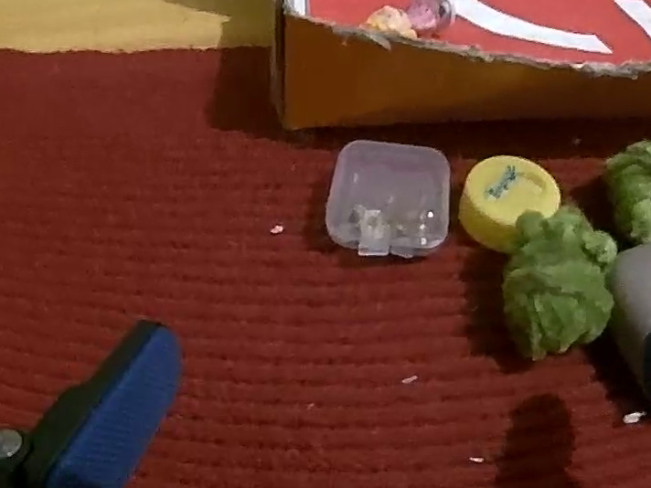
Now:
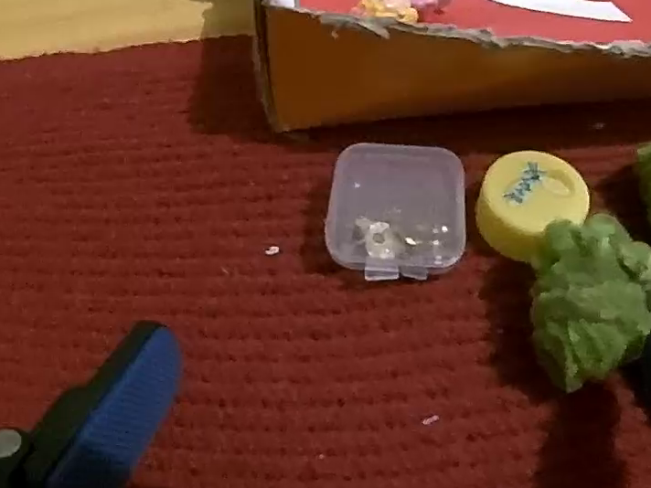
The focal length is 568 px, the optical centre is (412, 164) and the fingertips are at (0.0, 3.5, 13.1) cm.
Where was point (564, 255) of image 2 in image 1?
[533, 239]
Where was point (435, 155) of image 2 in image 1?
[425, 154]
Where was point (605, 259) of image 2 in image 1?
[569, 243]
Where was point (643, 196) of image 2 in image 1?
[609, 199]
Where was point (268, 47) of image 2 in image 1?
[285, 51]
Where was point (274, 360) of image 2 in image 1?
[274, 323]
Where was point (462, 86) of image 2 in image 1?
[453, 97]
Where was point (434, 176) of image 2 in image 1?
[424, 172]
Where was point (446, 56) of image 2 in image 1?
[440, 69]
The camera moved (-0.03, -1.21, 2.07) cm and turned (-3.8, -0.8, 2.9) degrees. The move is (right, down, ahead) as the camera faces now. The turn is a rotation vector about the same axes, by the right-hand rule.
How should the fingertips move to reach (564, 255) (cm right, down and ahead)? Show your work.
Match in image 1: (533, 239)
Lens distortion: small
Without the rotation = (533, 239) rotated by (3.8, 0.8, -2.9) degrees = (543, 195)
Parallax in y = 195 − 255 = -60 px
Pixels from centre = 195 − 164 = 31 px
Depth = (focal length × move down − pixels from centre × move ahead) / parallax = (568 × (-1.21) − 31 × 2.07) / (-60) = (-687.28 − 64.17) / (-60) = -751.45 / (-60) = 12.5 cm
Right of the camera ≈ 3.5 cm
Down from the camera ≈ 2.1 cm
From the fingertips = (right, down, depth) − fingertips = (3.5, 2.1, 12.5) − (0.0, 3.5, 13.1) = (3.5, -1.4, -0.6) cm
Is that point where the fingertips would close? maybe
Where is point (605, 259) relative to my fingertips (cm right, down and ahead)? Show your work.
Match in image 1: (569, 243)
Lens distortion: small
Without the rotation = (569, 243) rotated by (3.8, 0.8, -2.9) degrees = (579, 197)
Parallax in y = 197 − 259 = -62 px
Pixels from centre = 197 − 164 = 33 px
Depth = (focal length × move down − pixels from centre × move ahead) / parallax = (568 × (-1.21) − 33 × 2.07) / (-62) = (-687.28 − 68.31) / (-62) = -755.59 / (-62) = 12.2 cm
Right of the camera ≈ 4.4 cm
Down from the camera ≈ 2.2 cm
From the fingertips = (right, down, depth) − fingertips = (4.4, 2.2, 12.2) − (0.0, 3.5, 13.1) = (4.4, -1.3, -0.9) cm
Is that point where the fingertips would close? maybe
